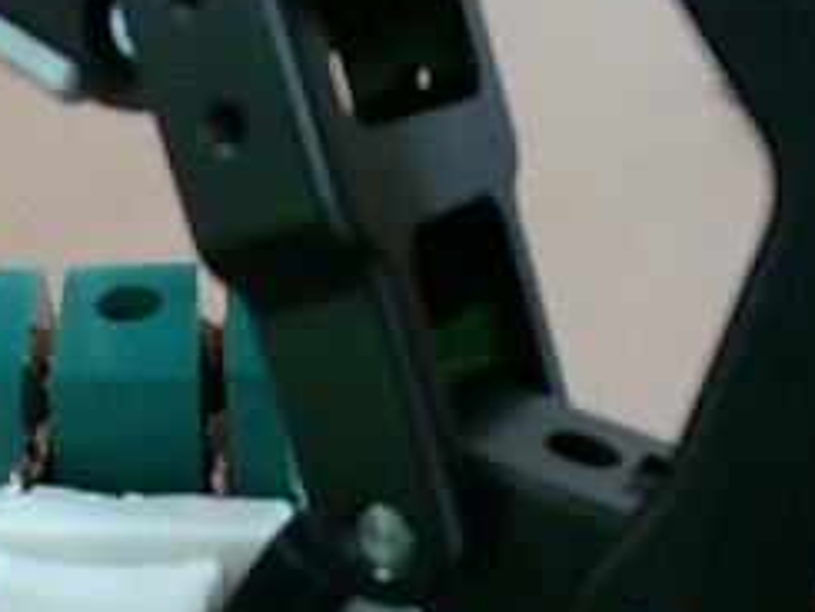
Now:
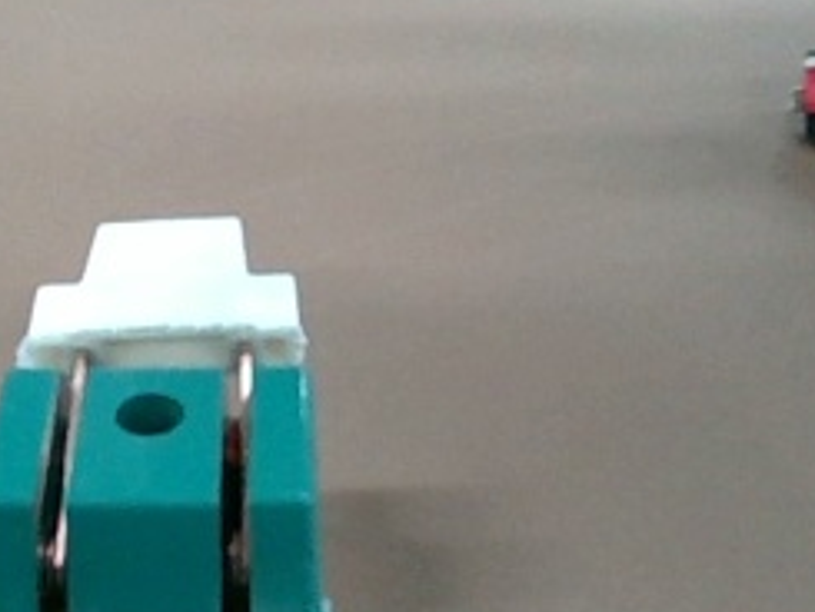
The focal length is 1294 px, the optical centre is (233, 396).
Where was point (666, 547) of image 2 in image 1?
hidden
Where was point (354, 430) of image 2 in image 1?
hidden
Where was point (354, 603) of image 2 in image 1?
hidden
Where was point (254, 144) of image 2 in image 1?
hidden
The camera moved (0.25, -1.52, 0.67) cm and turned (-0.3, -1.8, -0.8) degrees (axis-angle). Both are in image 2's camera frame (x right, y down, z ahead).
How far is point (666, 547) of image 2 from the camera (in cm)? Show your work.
In image 1: hidden, so can't triangulate
Depth by eye ≈ 21.1 cm
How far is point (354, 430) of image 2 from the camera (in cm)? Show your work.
In image 1: hidden, so can't triangulate
Depth by eye ≈ 23.7 cm
